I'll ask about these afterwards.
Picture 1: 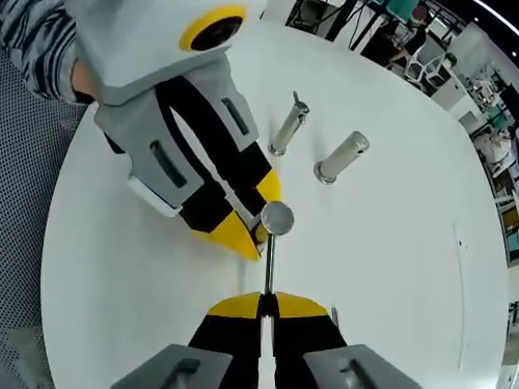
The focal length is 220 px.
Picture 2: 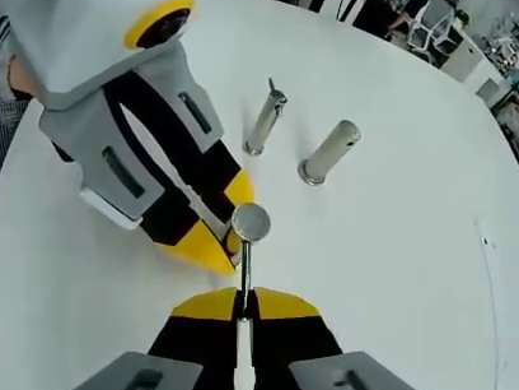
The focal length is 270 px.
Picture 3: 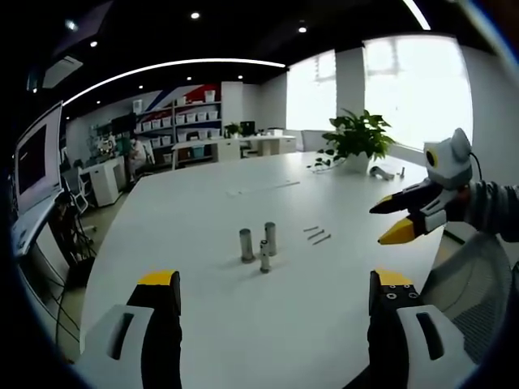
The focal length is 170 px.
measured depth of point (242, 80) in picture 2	27.8 centimeters.
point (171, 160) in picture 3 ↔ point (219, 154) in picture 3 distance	247.8 centimeters.
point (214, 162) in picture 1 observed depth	14.0 centimeters.
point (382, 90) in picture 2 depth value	38.5 centimeters.
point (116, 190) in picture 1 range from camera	15.8 centimeters.
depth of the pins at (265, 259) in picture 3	27.2 centimeters.
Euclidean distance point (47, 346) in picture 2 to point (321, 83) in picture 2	39.3 centimeters.
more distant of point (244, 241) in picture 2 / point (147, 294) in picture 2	Point (147, 294) in picture 2.
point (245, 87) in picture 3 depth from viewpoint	506.5 centimeters.
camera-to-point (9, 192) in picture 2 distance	14.4 centimeters.
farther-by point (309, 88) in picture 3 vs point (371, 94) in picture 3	133.3 centimeters.
